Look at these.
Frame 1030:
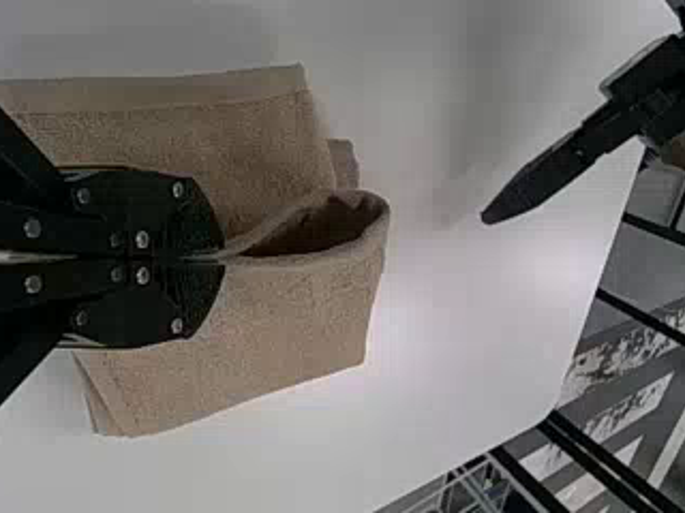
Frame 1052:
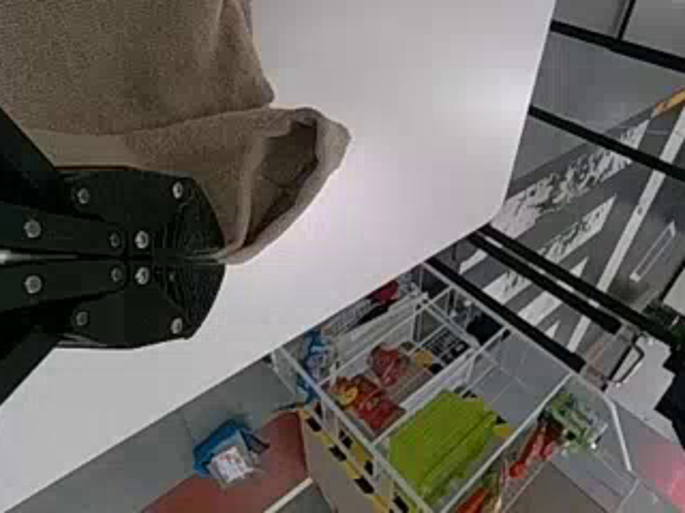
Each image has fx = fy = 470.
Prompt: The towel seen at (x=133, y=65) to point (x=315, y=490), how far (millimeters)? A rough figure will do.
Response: approximately 3302 mm

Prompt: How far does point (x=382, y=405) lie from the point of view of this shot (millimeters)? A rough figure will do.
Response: approximately 1622 mm

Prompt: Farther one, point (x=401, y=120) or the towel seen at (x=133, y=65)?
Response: point (x=401, y=120)

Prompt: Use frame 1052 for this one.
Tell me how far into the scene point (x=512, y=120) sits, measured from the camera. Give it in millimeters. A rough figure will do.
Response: approximately 646 mm

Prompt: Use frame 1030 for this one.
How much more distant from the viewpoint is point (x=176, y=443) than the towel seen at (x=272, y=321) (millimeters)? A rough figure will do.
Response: approximately 67 mm

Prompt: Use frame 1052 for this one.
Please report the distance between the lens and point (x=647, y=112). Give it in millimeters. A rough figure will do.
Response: approximately 3527 mm

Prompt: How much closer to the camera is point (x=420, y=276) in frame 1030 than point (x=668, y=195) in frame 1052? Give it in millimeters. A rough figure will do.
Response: 5132 mm

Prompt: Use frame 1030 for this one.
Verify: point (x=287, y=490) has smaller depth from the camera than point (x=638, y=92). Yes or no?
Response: no

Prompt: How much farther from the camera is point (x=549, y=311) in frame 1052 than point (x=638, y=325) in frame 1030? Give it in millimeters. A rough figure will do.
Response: 1712 mm

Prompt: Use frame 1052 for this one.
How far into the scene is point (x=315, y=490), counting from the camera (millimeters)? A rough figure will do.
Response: approximately 3126 mm

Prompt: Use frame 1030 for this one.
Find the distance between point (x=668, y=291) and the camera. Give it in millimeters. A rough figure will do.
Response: approximately 3034 mm

